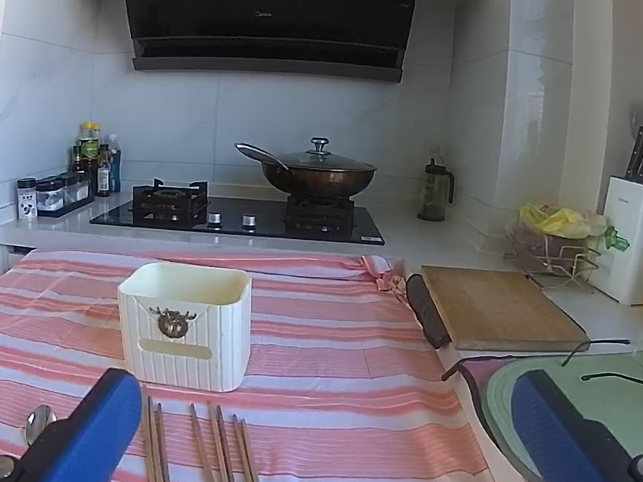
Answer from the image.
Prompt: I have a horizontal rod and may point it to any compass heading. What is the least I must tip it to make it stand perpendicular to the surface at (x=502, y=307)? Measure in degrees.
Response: 90 deg

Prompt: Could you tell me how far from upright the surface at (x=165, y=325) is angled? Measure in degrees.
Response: 0 deg

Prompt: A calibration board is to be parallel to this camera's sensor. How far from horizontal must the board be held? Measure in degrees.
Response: 74 deg

